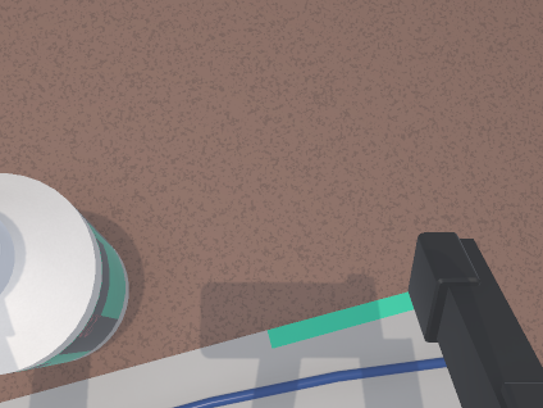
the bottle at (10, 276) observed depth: 0.160 m
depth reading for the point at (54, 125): 0.294 m
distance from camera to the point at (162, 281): 0.284 m
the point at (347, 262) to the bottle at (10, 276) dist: 0.174 m
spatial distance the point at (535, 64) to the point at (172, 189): 0.205 m
